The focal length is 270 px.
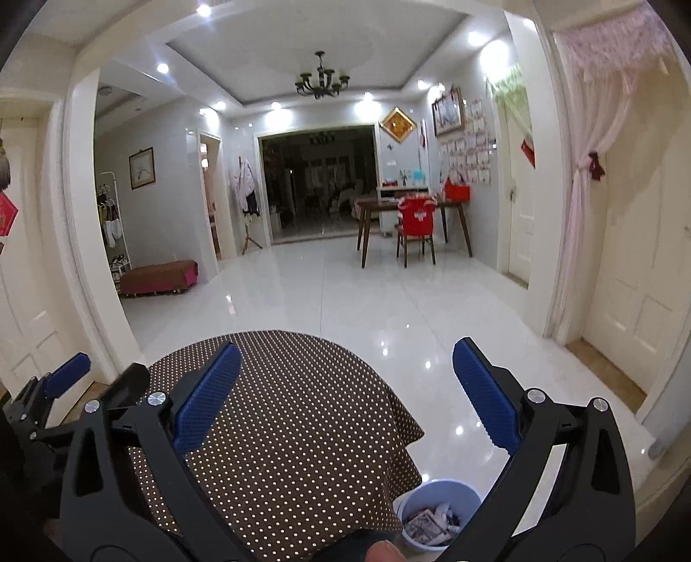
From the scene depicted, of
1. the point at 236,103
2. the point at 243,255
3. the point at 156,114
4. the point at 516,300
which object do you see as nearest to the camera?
the point at 516,300

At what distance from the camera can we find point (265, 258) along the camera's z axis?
4.226m

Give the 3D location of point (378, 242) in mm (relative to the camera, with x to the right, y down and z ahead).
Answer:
(536, -414, 4516)

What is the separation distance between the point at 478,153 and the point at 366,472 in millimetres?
3412

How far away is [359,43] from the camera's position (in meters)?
2.362

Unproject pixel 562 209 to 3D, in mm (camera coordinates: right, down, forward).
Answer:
(1321, -356, 1220)

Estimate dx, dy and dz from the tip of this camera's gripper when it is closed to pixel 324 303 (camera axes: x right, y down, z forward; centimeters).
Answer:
(-21.5, 30.6, 236.6)

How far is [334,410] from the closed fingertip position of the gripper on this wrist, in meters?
0.330

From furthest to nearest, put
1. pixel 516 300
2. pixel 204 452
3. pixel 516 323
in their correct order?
pixel 516 300, pixel 516 323, pixel 204 452

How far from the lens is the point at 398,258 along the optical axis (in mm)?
3597

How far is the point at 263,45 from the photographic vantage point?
2.117m

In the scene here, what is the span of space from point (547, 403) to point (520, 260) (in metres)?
3.007

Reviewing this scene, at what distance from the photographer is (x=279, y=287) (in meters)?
2.984

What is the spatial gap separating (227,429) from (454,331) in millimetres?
1793

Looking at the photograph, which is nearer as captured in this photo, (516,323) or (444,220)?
(516,323)

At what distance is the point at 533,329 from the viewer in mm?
1631

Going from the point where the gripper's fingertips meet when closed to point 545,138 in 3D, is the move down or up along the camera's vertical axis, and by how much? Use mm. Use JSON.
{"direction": "up", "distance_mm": 862}

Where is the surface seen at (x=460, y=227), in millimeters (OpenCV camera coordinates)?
(1628, -570, 3601)

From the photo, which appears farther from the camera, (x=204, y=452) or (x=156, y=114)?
(x=156, y=114)

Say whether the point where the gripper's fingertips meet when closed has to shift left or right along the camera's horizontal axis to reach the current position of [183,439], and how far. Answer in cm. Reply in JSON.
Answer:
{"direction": "left", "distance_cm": 4.9}

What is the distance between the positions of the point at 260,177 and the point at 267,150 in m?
0.845

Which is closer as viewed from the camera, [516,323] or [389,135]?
[516,323]

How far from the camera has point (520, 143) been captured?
6.809ft

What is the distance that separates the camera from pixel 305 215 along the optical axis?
587.9 centimetres

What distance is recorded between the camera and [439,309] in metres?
2.178

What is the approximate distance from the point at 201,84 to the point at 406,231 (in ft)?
10.970

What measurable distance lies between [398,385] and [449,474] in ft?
2.069
